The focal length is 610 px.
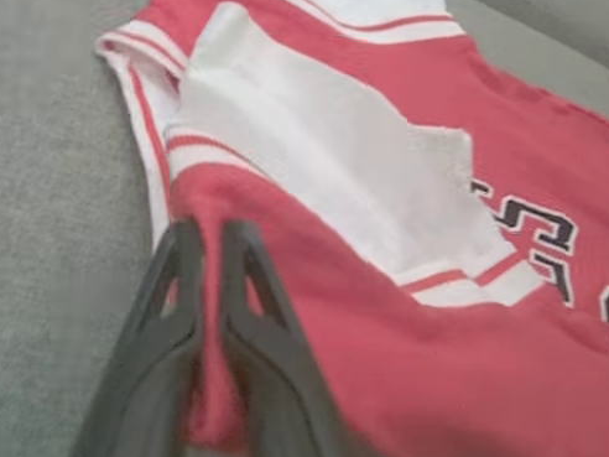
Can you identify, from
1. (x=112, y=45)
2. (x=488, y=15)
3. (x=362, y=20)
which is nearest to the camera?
(x=112, y=45)

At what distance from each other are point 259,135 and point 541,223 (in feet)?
0.488

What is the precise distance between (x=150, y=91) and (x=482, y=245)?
0.124 meters

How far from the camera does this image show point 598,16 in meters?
0.689

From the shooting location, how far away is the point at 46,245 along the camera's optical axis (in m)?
0.157

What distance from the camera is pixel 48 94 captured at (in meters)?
0.181

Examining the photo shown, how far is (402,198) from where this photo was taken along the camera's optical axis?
20.6cm

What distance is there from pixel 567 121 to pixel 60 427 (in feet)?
1.005

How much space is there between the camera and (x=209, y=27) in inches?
8.09

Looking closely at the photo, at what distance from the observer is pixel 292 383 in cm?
7.3

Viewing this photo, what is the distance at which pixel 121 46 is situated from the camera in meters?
0.202

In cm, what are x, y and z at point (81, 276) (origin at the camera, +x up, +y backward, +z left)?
(-1.3, -15.9, 6.1)

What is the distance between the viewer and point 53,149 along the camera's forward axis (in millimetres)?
172

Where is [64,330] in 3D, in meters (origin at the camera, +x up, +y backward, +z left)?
(-0.026, -0.150, 0.061)

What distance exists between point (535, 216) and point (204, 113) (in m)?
0.162

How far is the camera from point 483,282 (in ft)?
0.691

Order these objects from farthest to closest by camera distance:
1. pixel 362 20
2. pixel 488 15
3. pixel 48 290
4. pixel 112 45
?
pixel 488 15 → pixel 362 20 → pixel 112 45 → pixel 48 290

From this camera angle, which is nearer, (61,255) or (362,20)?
(61,255)

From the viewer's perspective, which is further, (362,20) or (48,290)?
(362,20)

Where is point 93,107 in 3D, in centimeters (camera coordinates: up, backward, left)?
(4.0, -18.8, 6.9)

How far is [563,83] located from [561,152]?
10.8 centimetres

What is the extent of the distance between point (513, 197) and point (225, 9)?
150 mm

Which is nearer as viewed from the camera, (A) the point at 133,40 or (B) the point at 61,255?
(B) the point at 61,255
